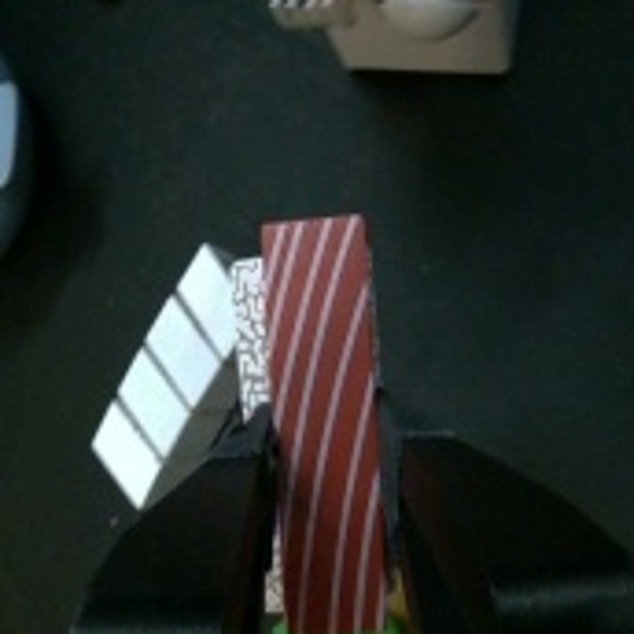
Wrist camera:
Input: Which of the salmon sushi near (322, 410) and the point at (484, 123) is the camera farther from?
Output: Farther: the point at (484, 123)
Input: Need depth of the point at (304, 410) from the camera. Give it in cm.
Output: About 12.7 cm from the camera.
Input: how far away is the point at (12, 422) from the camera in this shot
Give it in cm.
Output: It's about 32.5 cm away.
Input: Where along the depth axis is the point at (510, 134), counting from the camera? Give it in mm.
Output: Depth: 248 mm.
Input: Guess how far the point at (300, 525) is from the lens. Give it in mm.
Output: Close to 125 mm.
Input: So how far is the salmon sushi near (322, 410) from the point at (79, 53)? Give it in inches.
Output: roughly 11.2 in
